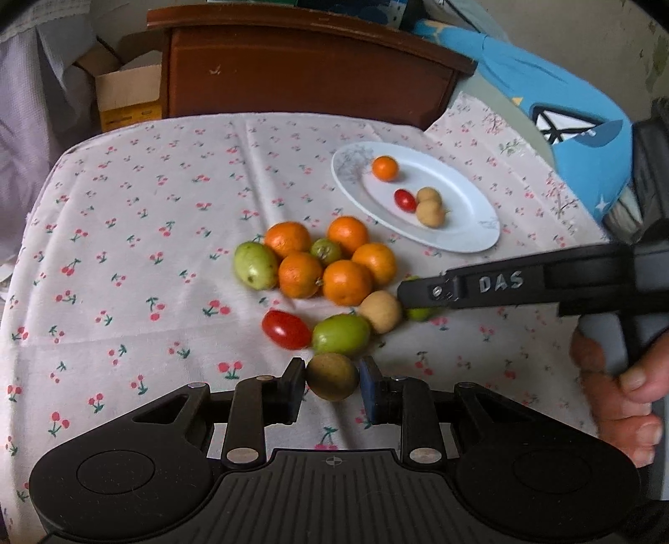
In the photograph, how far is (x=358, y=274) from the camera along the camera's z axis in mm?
201

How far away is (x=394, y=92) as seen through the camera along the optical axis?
42.1 cm

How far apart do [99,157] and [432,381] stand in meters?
0.411

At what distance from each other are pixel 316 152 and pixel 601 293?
1.106 ft

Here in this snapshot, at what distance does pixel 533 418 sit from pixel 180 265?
8.78 inches

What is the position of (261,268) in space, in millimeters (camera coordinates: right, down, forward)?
(-48, -13, 197)

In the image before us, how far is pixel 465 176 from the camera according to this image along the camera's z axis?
42.1 centimetres

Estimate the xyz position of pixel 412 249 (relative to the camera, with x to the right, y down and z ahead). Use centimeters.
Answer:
(7.0, -3.6, 27.6)

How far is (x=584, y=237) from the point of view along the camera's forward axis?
0.980 feet

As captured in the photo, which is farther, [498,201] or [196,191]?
[498,201]

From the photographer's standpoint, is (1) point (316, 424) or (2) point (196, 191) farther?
(2) point (196, 191)

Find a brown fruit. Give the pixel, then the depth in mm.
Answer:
(333, 375), 141 mm

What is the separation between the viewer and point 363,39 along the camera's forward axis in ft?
1.056

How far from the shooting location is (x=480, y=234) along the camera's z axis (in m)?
0.304

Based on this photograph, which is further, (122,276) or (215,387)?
(122,276)

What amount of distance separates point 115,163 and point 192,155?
0.093 meters

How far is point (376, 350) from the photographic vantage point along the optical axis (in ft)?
0.657

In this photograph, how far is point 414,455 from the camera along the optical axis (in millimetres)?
60
